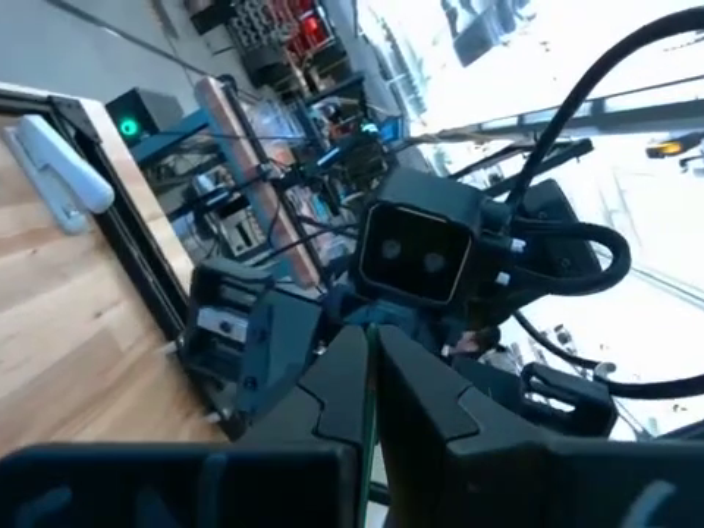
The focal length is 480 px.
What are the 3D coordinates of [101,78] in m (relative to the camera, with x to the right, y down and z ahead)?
(-1.509, -1.118, 2.786)

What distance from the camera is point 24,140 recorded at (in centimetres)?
47.4

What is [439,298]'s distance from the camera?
0.691 feet

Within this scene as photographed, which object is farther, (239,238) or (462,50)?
(462,50)

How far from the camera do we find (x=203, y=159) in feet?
8.692

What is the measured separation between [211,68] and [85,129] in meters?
5.021

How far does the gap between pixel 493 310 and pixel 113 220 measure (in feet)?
1.621

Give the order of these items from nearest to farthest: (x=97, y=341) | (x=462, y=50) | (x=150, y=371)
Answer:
(x=97, y=341) < (x=150, y=371) < (x=462, y=50)

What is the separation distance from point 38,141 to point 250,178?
42.08 inches

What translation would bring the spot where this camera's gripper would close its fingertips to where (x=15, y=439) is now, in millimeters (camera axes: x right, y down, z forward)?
(-254, 109, 226)

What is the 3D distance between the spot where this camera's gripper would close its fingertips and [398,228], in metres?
0.101

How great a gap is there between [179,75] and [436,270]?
4.668m

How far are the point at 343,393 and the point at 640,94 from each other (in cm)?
252.6

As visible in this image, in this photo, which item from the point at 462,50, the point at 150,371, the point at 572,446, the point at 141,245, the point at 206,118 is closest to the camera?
the point at 572,446

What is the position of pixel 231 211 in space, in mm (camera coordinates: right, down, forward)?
(-688, -294, 2665)

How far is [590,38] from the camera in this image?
10.504 feet

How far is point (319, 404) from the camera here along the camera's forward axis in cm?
6.8

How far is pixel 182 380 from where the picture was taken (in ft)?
1.888

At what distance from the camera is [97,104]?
0.675 metres

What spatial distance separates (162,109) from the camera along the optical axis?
200.8cm

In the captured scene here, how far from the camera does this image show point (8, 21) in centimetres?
213.6

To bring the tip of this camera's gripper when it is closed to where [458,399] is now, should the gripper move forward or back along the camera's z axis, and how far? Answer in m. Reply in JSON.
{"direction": "back", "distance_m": 0.040}

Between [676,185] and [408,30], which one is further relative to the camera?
[408,30]

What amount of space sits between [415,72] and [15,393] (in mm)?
4926

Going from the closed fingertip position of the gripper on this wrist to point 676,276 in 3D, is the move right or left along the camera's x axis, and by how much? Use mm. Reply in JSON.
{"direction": "right", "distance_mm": 2151}

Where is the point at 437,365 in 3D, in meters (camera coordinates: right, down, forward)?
(0.015, 0.017, 0.082)
